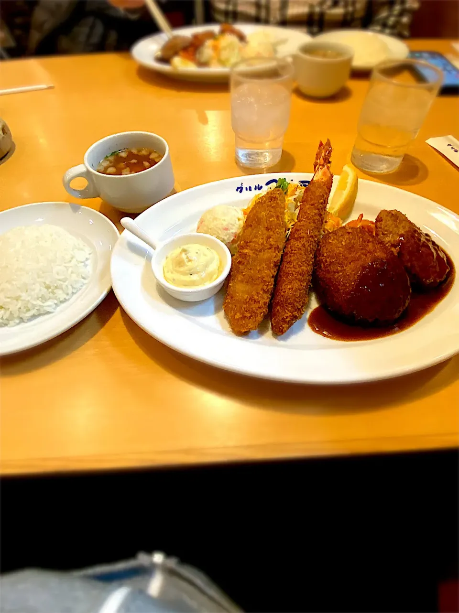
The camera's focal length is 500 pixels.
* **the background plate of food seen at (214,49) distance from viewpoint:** 780 millimetres
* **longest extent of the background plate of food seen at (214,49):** 279 millimetres
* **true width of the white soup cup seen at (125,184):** 115 millimetres
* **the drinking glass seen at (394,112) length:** 147 millimetres
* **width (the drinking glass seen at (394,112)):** 74 millimetres
